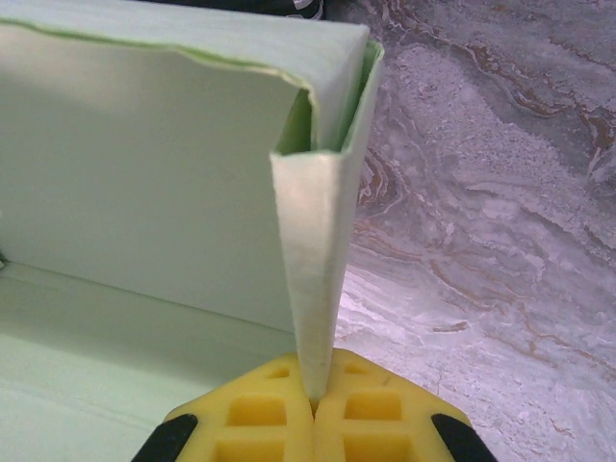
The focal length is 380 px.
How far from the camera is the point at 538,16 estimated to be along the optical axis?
0.284 metres

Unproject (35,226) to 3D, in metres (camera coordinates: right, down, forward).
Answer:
(-0.106, -0.002, 0.144)

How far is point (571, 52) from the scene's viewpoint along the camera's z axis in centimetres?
27.4

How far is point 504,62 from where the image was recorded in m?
0.285

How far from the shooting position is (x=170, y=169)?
4.60 inches

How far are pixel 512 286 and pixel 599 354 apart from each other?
65 mm

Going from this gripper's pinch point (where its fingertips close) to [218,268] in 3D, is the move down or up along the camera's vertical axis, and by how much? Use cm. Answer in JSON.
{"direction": "up", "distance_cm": 2.2}

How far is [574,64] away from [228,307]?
30.0 centimetres

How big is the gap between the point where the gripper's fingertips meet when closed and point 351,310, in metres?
0.198

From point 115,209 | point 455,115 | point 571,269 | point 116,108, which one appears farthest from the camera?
point 455,115

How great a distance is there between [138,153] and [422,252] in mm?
217

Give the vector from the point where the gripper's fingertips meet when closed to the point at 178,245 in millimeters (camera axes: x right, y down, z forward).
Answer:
(-47, -30, 39)

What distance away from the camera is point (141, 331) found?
137 mm

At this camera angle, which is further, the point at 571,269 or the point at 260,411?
the point at 571,269

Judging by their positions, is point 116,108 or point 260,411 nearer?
point 260,411

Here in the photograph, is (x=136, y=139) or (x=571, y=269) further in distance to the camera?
(x=571, y=269)

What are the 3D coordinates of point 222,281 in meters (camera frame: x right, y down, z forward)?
(-0.031, 0.018, 0.135)

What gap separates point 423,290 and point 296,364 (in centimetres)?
21.1

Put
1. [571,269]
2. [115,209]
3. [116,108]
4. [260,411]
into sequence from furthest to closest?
[571,269] > [115,209] > [116,108] > [260,411]

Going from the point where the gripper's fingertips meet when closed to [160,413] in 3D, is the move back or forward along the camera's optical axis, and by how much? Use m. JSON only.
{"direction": "forward", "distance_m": 0.026}

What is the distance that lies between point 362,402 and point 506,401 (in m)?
0.232

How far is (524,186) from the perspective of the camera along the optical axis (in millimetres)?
268

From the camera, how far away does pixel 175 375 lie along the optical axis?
0.126 meters

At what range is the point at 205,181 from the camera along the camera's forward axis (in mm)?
116

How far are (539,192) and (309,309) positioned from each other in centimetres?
26.6

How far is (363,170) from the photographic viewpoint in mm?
301

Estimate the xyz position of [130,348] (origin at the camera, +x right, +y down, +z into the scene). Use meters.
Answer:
(-0.063, 0.042, 0.132)
